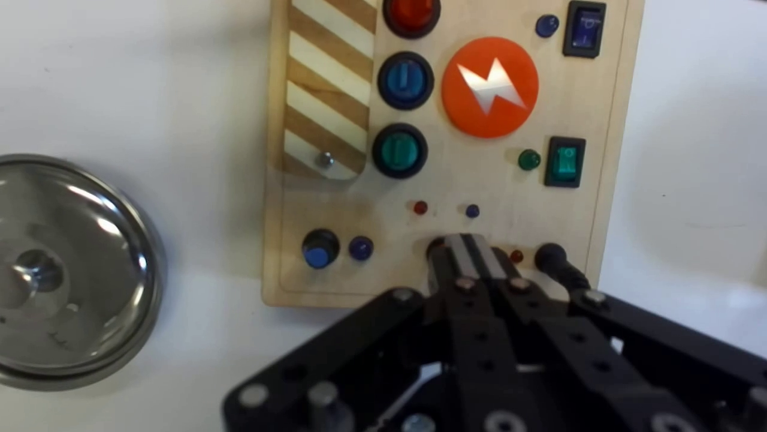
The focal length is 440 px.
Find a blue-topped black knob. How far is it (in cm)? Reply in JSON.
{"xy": [320, 248], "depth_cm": 17.0}
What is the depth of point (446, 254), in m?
0.162
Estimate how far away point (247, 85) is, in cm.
20.1
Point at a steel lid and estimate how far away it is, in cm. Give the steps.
Pixel: (72, 270)
Edges: (81, 169), (81, 386)
Apparent size = 386 - 169 = 217 px
Real size ~ 9.4 cm
Depth = focal length * real size / apparent size = 440 * 9.4 / 217 = 19.1 cm
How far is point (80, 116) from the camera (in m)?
0.197
